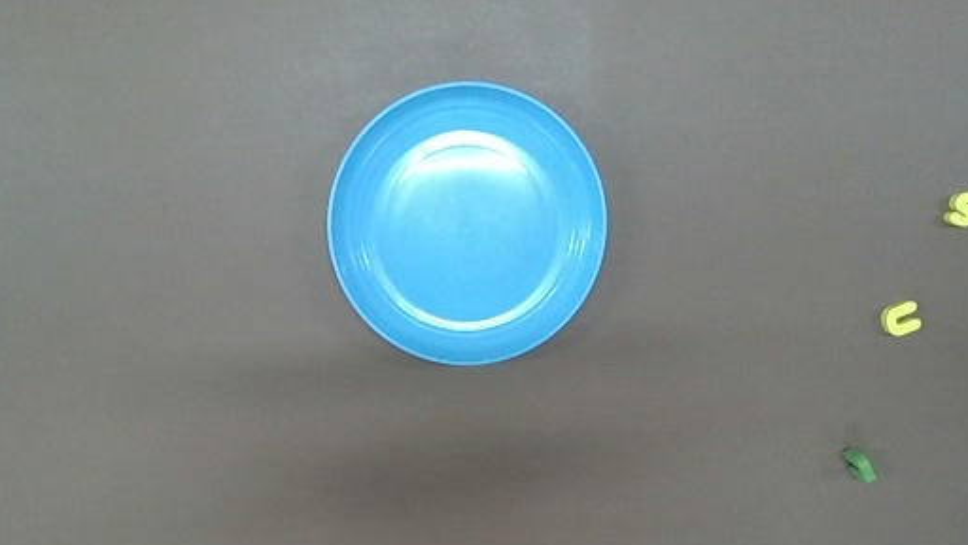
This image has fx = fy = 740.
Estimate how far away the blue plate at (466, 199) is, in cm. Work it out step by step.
Physical size ≈ 19.7 cm
Opposite edges: (466, 82), (466, 364)
Apparent size = 364 - 82 = 282 px
Distance from the camera = focal length · physical size / apparent size = 740 · 19.7 / 282 = 51.7 cm
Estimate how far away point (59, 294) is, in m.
0.556
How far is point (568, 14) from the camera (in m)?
0.508
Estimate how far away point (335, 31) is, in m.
0.512
